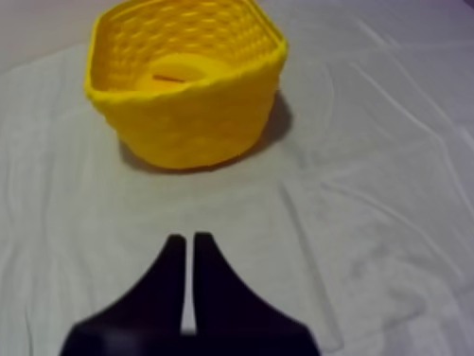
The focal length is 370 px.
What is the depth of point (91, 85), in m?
0.29
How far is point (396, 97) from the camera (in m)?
0.39
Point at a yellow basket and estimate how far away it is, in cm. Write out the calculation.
Pixel: (192, 118)
Edge pixels: (85, 85), (277, 85)
Size in pixels = 277 − 85 = 192 px
Real size ≈ 16.3 cm
Distance = focal length × real size / size in pixels = 370 × 16.3 / 192 = 31.4 cm
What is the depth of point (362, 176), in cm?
32.6
